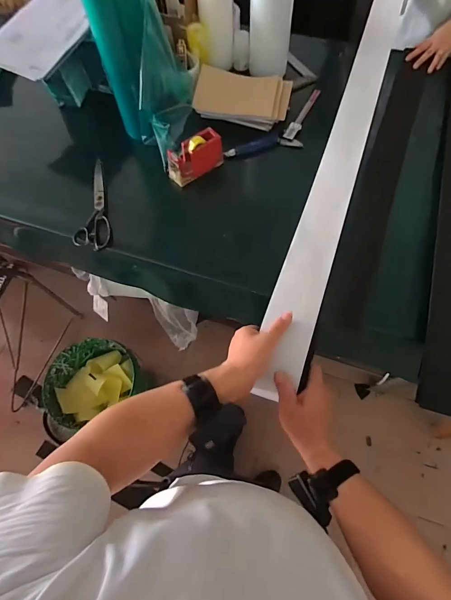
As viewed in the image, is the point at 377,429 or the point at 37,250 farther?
the point at 377,429

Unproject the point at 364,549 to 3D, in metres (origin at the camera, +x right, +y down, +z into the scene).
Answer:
(0.162, 0.290, 0.395)

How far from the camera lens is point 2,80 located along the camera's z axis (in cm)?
101.7

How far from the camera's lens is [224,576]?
9.58 inches

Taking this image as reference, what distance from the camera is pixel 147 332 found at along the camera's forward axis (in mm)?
1393

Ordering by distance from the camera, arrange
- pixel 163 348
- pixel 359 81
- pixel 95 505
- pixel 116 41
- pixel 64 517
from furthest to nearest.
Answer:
pixel 163 348 → pixel 359 81 → pixel 116 41 → pixel 95 505 → pixel 64 517

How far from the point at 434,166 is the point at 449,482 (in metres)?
1.054

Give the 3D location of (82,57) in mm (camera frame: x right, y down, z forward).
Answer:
(-385, -651, 914)

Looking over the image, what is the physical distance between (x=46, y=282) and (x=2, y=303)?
16.9 cm

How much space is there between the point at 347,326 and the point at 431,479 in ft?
2.105

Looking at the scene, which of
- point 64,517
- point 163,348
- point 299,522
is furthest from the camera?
point 163,348

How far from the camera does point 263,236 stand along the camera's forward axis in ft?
3.965

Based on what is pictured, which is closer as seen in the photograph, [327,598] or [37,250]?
[327,598]

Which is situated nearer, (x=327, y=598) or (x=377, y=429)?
(x=327, y=598)

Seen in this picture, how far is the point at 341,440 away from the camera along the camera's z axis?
1.296m

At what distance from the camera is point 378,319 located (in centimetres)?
105.6

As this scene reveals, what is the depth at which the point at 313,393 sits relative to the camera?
0.497 meters

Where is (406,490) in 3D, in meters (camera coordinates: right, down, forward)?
(0.635, 0.666, 1.191)

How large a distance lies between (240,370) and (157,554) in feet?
0.834

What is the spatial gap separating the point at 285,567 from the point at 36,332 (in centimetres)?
136.3

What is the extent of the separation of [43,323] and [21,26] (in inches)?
38.70

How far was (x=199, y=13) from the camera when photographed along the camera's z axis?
2.934 feet

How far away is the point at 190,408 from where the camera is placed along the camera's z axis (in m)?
0.435
